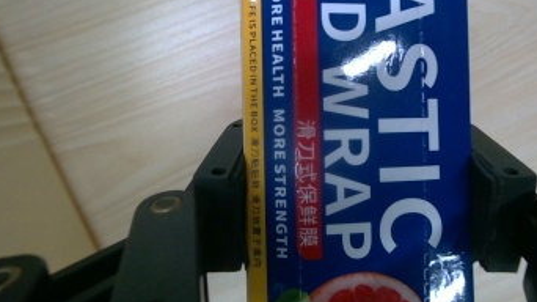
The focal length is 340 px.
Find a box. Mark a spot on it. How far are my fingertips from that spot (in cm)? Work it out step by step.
Where the fingertips would meet: at (343, 142), depth ~ 11.4 cm
Box: at (357, 44), depth ~ 8.1 cm
Ahead = object depth - fingertip depth = 8.1 - 11.4 = -3.3 cm
Right of the fingertips ~ 0.1 cm
Down from the fingertips ~ -2.5 cm
Straight-line distance = sqrt(ahead**2 + right**2 + down**2) = sqrt((-3.3)**2 + 0.1**2 + (-2.5)**2) = 4.1 cm
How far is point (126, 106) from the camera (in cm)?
19.5
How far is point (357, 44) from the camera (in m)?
0.081
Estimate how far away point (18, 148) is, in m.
0.170
